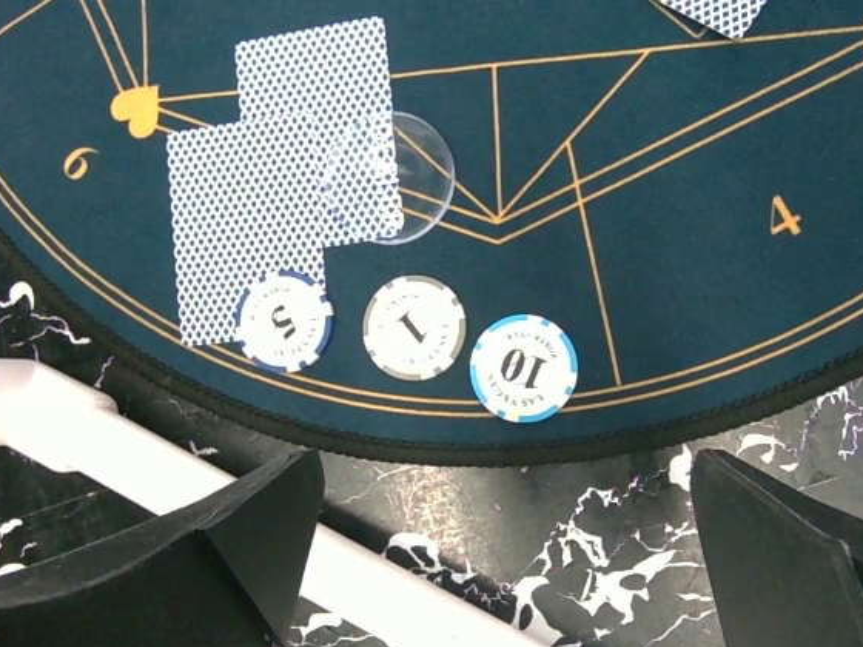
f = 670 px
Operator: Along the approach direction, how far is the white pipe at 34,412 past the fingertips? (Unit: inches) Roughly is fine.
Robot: 3 inches.
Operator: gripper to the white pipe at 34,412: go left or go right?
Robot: Left.
